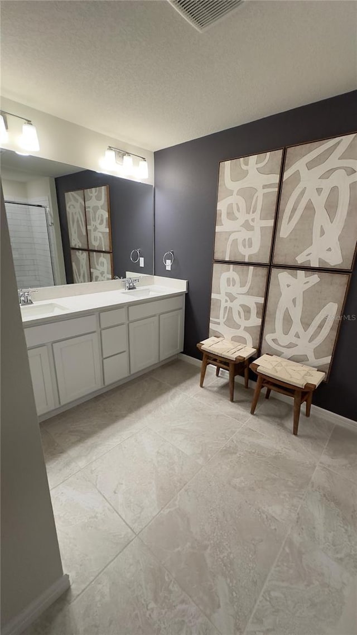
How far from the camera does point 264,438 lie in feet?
6.31

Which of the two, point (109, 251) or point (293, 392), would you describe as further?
point (109, 251)

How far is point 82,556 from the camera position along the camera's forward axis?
117 centimetres

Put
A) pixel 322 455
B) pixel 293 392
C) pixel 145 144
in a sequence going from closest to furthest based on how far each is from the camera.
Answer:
pixel 322 455, pixel 293 392, pixel 145 144

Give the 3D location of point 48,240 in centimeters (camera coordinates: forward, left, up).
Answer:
(223, 117, 69)

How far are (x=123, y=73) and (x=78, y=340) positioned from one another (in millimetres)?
1843

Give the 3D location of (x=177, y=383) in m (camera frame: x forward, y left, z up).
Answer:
(2.65, 0.01, -0.71)

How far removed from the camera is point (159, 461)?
5.55 ft

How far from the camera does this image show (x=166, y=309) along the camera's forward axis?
2.78 metres

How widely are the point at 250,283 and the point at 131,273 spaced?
4.68 ft

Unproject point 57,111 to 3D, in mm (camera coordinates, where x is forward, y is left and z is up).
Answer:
(1967, 966, 1636)

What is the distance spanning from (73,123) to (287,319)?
256 centimetres

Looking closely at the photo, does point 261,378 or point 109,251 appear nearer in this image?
point 261,378

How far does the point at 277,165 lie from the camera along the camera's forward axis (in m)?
2.03

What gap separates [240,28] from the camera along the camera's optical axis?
1.20m

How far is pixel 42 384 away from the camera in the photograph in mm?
1898

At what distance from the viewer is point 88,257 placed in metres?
2.57

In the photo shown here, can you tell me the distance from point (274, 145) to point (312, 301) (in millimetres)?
1324

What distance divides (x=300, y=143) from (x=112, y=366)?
8.03 feet

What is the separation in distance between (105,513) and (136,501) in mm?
175

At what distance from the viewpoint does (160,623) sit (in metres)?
0.97

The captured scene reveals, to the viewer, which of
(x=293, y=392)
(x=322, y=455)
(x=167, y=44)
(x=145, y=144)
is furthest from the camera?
(x=145, y=144)

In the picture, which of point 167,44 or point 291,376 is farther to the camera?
point 291,376
